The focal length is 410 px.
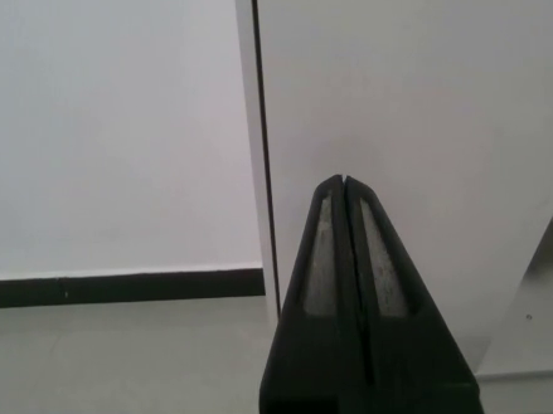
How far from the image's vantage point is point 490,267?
0.347m

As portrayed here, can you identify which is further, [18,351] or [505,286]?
[18,351]

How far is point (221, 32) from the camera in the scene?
46.9 centimetres

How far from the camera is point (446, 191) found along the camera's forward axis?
11.42 inches

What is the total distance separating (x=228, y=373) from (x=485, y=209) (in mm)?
482

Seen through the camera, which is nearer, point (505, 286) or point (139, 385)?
point (505, 286)

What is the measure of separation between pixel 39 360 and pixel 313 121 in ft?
2.166

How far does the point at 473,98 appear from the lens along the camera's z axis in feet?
0.804

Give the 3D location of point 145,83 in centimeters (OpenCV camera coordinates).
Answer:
(-15.7, -14.9, 51.1)

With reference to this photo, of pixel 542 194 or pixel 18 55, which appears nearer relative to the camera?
pixel 542 194

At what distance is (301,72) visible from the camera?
0.754 ft

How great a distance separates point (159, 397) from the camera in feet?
2.049

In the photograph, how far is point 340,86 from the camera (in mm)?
236

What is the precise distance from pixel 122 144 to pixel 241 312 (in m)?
0.337

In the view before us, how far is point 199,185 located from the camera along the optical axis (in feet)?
1.981

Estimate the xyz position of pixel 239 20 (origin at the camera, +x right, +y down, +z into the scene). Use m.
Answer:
(-0.018, -0.094, 0.210)

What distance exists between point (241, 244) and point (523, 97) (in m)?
0.498

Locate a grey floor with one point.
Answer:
[85, 352]
